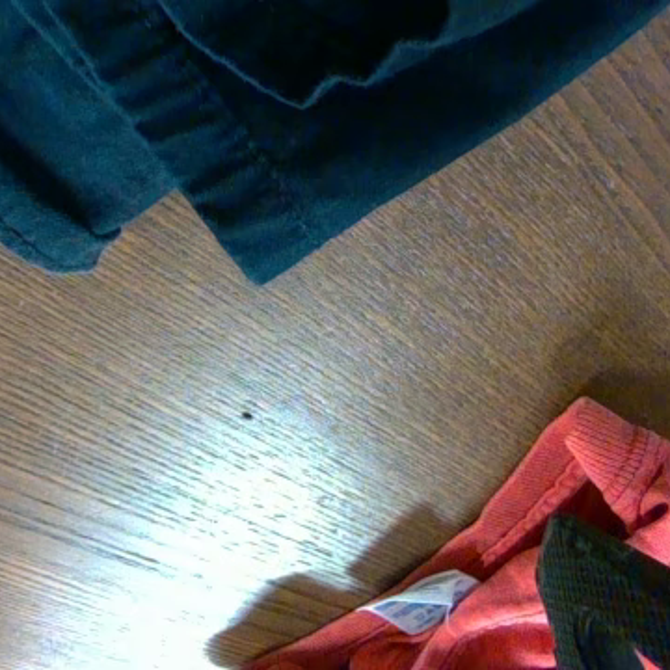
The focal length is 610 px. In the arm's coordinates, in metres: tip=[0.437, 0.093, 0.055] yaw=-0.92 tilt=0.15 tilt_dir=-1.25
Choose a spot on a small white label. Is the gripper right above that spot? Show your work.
Small white label: at (417, 607)
Where the gripper would land: (210, 348)
Offset right in the image: about 0.067 m
Offset up in the image: about -0.102 m
Image right, in the arm's axes = (cos(yaw), sin(yaw)) = (cos(-0.92), sin(-0.92)) = (0.606, -0.796)
Image up, in the arm's axes = (-sin(yaw), cos(yaw)) = (0.796, 0.606)
Move = offset right * image right + offset up * image up = 0.067 * (0.606, -0.796) + (-0.102) * (0.796, 0.606) = (-0.041, -0.115) m
New position = tip + move = (0.437, 0.093) + (-0.041, -0.115) = (0.396, -0.022) m
Distance to move = sqrt((-0.041)^2 + (-0.115)^2) = 0.122 m
Lined up (within 0.02 m)? 0.122 >= 0.02, so no
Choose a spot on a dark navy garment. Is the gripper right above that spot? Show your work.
Dark navy garment: at (60, 108)
Where the gripper would land: (210, 348)
Offset right in the image: about -0.023 m
Offset up in the image: about 0.062 m
Image right, in the arm's axes = (cos(yaw), sin(yaw)) = (cos(-0.92), sin(-0.92)) = (0.606, -0.796)
Image up, in the arm's axes = (-sin(yaw), cos(yaw)) = (0.796, 0.606)
Move = offset right * image right + offset up * image up = -0.023 * (0.606, -0.796) + 0.062 * (0.796, 0.606) = (0.035, 0.056) m
New position = tip + move = (0.437, 0.093) + (0.035, 0.056) = (0.472, 0.149) m
Distance to move = sqrt(0.035^2 + 0.056^2) = 0.066 m
Lined up (within 0.02 m)? 0.066 >= 0.02, so no
